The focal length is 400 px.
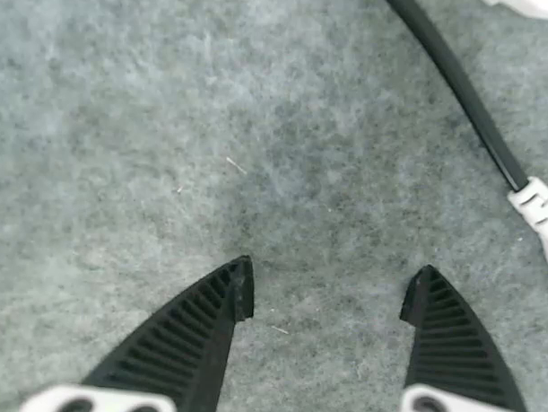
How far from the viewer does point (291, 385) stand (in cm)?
13.2

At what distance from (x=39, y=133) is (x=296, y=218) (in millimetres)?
81

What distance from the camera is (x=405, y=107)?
117 mm

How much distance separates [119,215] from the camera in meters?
0.126

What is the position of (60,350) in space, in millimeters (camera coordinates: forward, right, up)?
(134, -69, -47)

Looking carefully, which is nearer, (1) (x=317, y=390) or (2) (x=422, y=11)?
(2) (x=422, y=11)

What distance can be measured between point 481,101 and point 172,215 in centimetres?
9.7

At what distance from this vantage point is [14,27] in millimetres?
118

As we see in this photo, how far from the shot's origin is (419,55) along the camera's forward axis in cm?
11.5

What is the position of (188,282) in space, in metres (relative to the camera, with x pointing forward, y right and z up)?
(0.128, -0.027, -0.024)

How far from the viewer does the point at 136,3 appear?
0.380 feet

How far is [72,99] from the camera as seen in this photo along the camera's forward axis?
0.121 m

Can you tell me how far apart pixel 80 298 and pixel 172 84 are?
0.239 feet

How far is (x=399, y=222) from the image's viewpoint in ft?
0.403

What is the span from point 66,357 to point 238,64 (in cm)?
10.8
